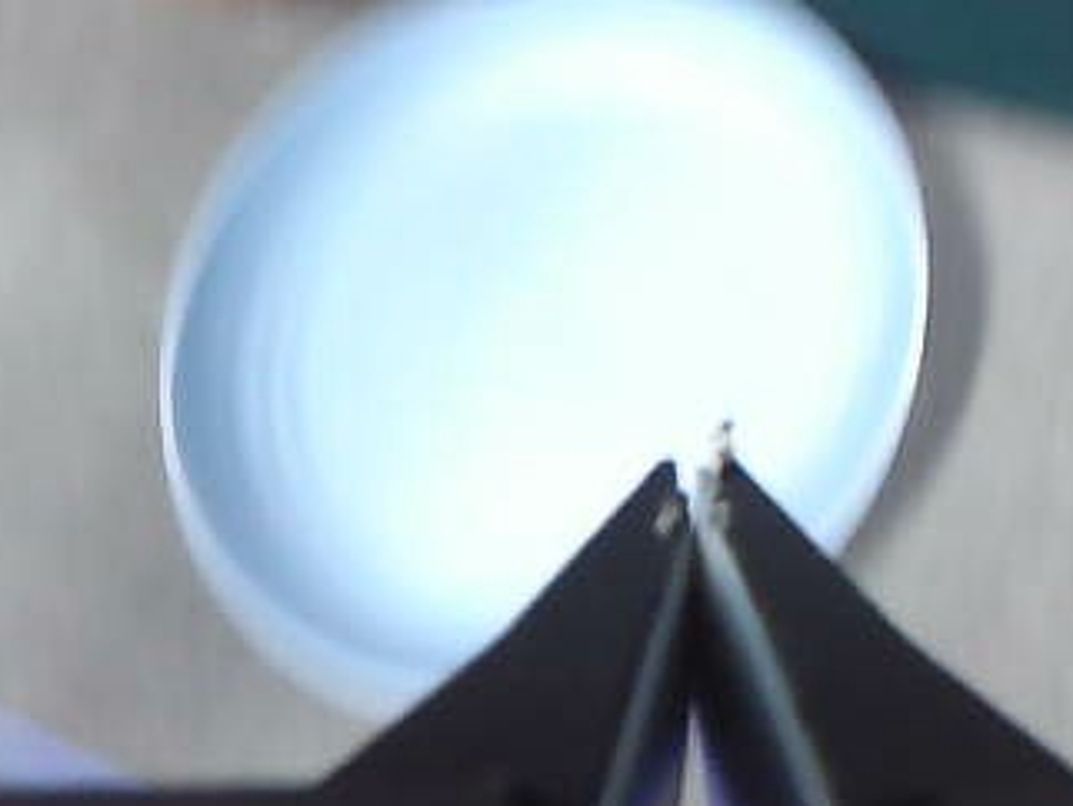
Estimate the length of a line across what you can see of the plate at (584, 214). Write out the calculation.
Actual size ≈ 20.3 cm
Edge pixels: (163, 436), (910, 161)
Size in the image = √((910 − 163)² + (436 − 161)²) = 796 px
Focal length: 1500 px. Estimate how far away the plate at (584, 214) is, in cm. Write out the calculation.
Depth = focal length × actual size / size in the image = 1500 × 20.3 / 796 = 38.3 cm
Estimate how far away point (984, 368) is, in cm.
36.0
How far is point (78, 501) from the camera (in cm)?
41.1
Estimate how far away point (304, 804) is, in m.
0.06
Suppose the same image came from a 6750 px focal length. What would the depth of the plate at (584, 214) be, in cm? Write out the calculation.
Depth = focal length × actual size / size in the image = 6750 × 20.3 / 796 = 172.1 cm
